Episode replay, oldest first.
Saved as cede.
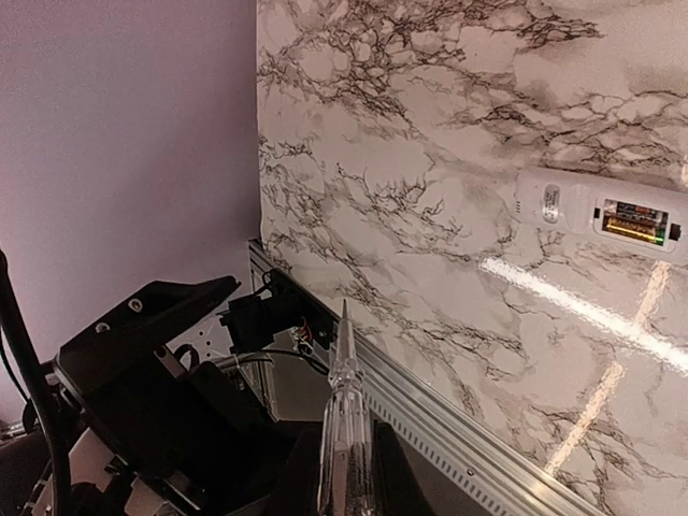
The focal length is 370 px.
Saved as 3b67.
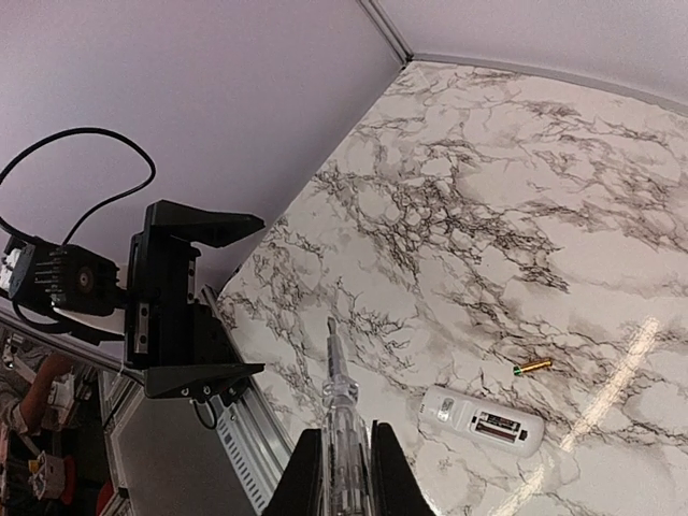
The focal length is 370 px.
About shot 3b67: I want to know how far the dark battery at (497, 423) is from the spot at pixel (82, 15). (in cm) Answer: About 85.3 cm
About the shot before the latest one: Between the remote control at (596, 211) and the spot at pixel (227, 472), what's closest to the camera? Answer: The spot at pixel (227, 472)
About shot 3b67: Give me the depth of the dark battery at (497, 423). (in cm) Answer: About 32.8 cm
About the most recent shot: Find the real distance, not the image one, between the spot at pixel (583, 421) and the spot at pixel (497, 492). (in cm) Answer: About 11.4 cm
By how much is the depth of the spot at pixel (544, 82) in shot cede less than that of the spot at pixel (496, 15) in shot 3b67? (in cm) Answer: 28.5 cm
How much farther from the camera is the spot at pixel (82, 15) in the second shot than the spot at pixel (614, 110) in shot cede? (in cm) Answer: 25.8 cm
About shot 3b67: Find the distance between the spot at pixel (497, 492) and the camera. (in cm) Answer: About 30.4 cm
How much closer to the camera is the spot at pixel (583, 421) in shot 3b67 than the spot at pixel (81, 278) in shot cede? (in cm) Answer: 30.5 cm
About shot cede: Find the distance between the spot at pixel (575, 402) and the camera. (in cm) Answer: About 25.7 cm
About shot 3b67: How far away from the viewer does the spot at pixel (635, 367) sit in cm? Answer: About 27.6 cm
